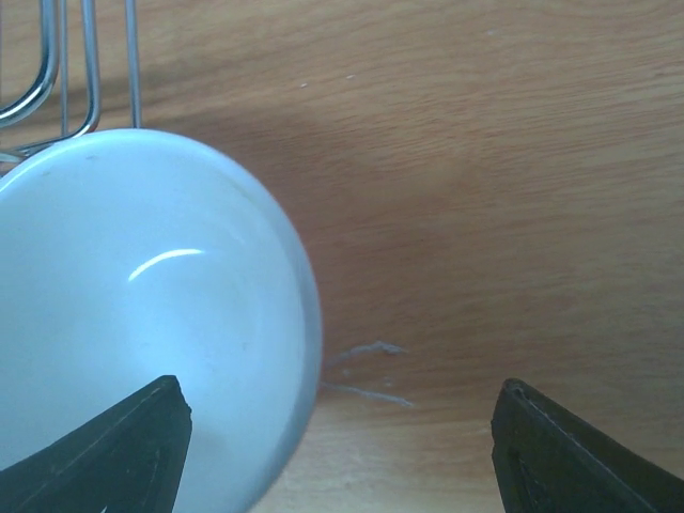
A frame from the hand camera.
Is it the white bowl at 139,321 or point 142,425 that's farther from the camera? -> The white bowl at 139,321 is farther.
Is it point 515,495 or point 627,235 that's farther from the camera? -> Point 627,235 is farther.
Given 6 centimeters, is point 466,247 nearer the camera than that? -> no
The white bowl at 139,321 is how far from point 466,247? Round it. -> Around 13 centimeters.
